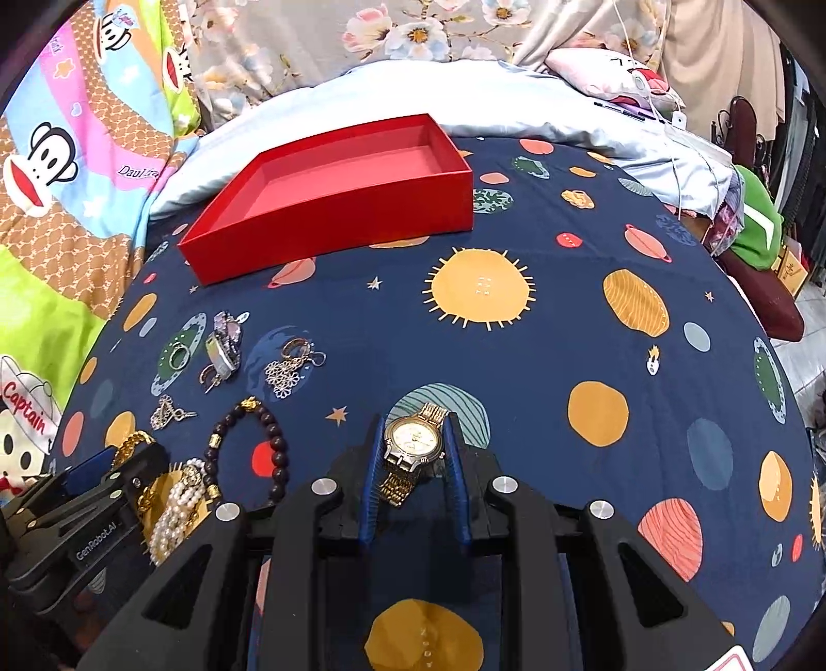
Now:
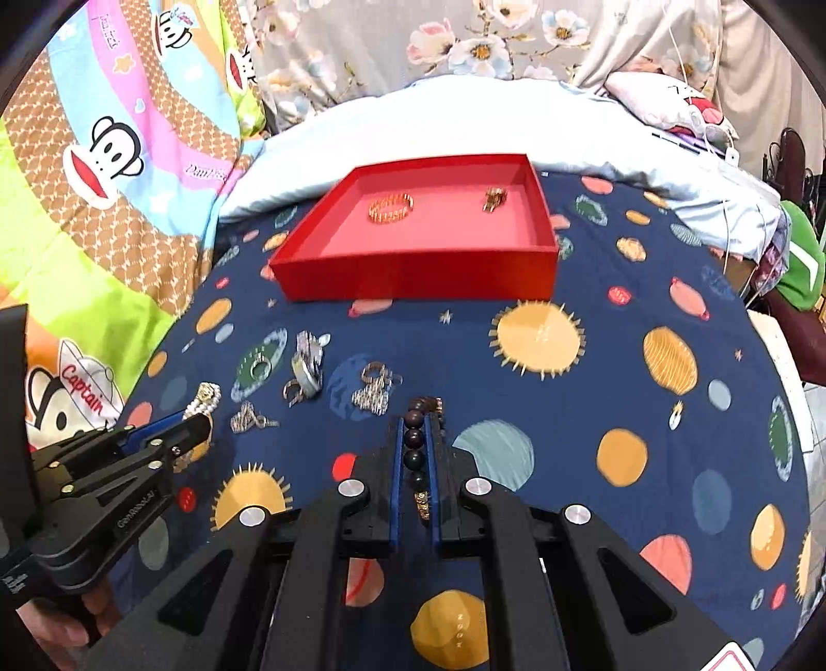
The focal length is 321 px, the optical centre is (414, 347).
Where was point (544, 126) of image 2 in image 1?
[481, 98]
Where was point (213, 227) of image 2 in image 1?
[144, 225]
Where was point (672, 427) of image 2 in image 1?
[652, 373]
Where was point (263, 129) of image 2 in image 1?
[198, 127]
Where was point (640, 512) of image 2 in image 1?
[632, 476]
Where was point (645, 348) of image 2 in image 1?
[605, 291]
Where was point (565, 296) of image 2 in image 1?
[507, 243]
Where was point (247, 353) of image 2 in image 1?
[167, 343]
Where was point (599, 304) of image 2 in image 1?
[547, 250]
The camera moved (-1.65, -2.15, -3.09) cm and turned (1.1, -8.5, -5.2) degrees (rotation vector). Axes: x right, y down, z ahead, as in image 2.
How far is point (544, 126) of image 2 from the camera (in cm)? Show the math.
Match in image 1: (481, 98)
Lens distortion: too large to triangulate
Depth ~ 49.2 cm
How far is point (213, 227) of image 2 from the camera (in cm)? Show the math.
Match in image 1: (144, 225)
Lens distortion: too large to triangulate
Depth ~ 45.5 cm
